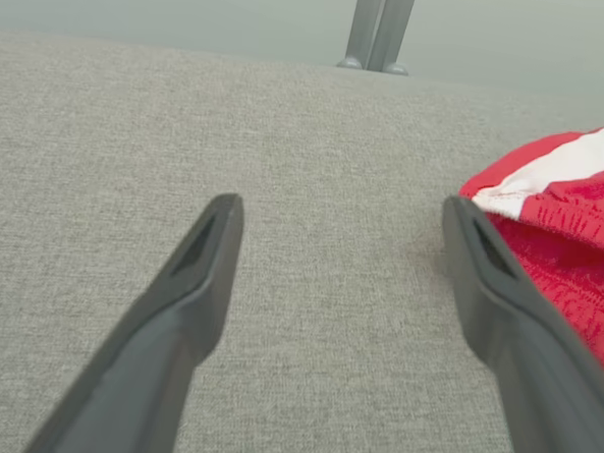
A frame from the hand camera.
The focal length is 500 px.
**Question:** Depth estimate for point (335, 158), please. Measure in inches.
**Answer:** Depth: 11.4 inches.

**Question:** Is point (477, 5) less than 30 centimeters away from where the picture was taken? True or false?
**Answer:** false

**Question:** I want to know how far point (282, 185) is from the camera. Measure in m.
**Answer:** 0.266 meters.

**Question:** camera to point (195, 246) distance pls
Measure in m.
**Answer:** Point (195, 246) sits about 0.091 meters away.

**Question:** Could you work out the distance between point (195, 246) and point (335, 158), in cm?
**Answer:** Close to 20.8 centimeters.

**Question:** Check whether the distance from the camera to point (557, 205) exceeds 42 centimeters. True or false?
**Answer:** false

